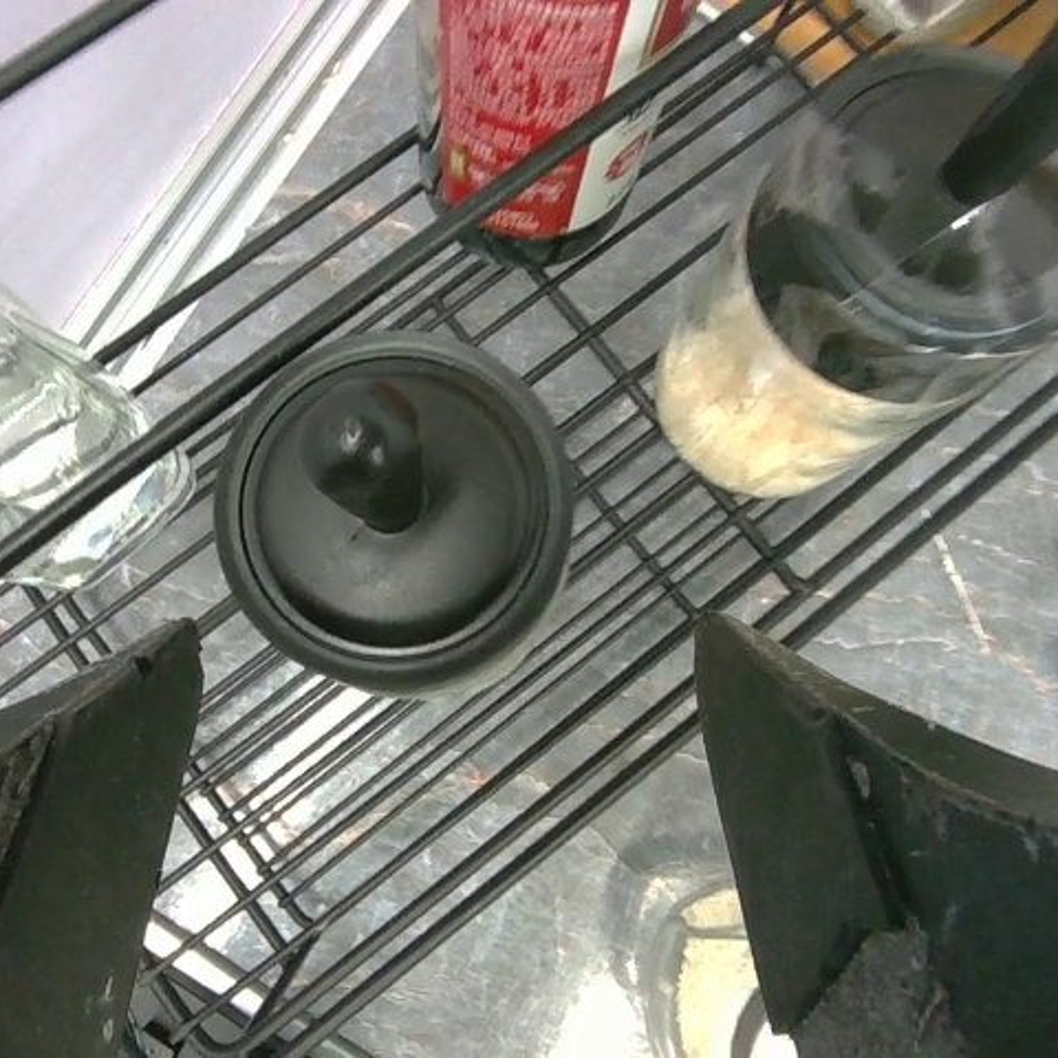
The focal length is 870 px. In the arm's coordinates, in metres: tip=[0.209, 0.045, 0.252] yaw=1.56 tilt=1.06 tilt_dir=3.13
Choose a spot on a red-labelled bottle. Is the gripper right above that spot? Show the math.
Red-labelled bottle: at (512, 67)
Where the gripper would land: (445, 650)
Offset right in the picture: about 0.014 m
Offset up in the picture: about 0.116 m
Picture right, in the arm's axes = (cos(yaw), sin(yaw)) = (cos(1.56), sin(1.56)) = (0.011, 1.000)
Picture up, in the arm's axes = (-sin(yaw), cos(yaw)) = (-1.000, 0.011)
Move = offset right * picture right + offset up * picture up = 0.014 * (0.011, 1.000) + 0.116 * (-1.000, 0.011) = (-0.116, 0.015) m
Target = tip + move = (0.209, 0.045) + (-0.116, 0.015) = (0.093, 0.060) m
Length of the move = sqrt((-0.116)^2 + 0.015^2) = 0.117 m
Lined up (within 0.02 m)? 0.117 >= 0.02, so no
